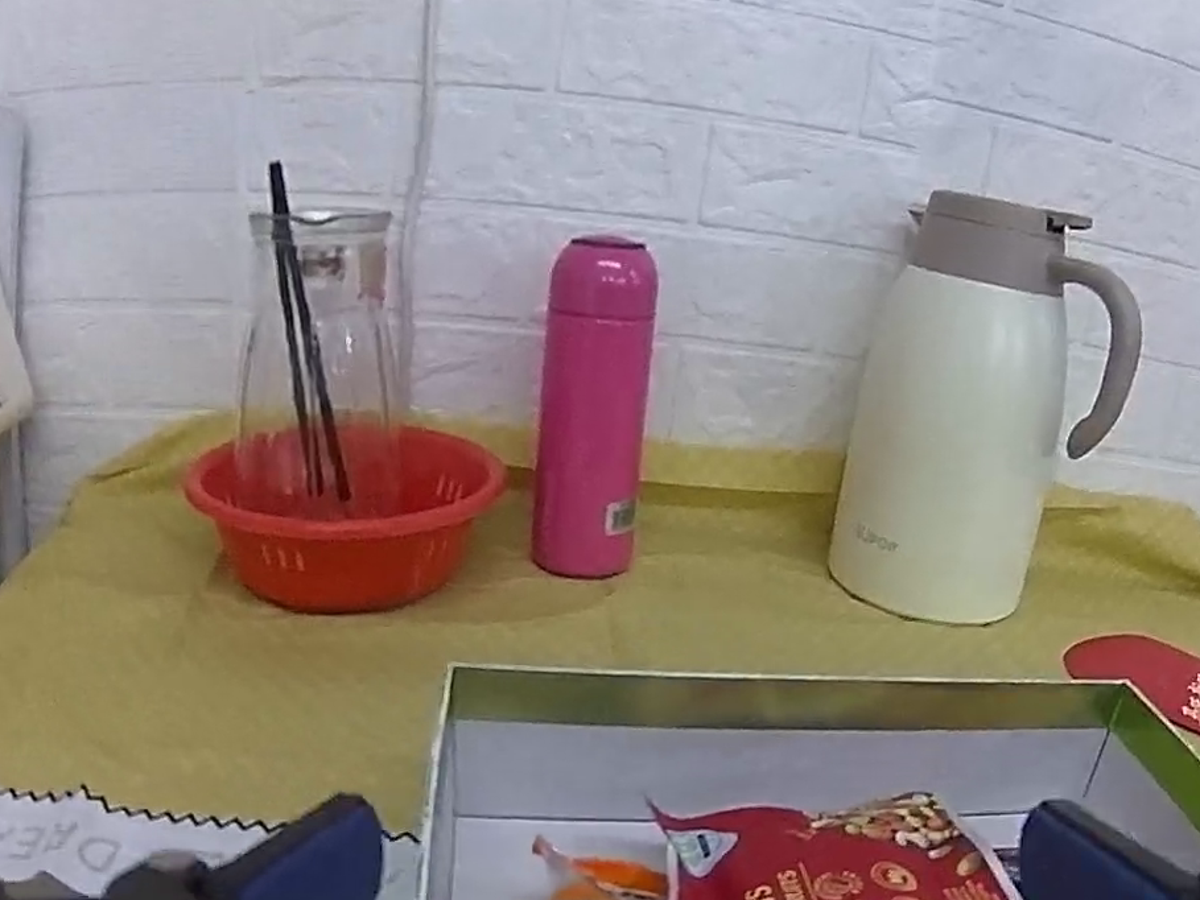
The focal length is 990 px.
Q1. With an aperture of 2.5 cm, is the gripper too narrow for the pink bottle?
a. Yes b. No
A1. a.

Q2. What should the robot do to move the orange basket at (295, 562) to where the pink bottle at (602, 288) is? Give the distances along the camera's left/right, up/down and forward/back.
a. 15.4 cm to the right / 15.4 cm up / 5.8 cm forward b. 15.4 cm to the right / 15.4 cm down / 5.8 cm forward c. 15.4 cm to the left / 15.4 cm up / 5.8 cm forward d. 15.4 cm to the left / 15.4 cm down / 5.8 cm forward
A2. a.

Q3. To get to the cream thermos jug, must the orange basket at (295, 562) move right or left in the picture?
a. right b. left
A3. a.

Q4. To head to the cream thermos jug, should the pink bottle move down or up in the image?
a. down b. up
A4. a.

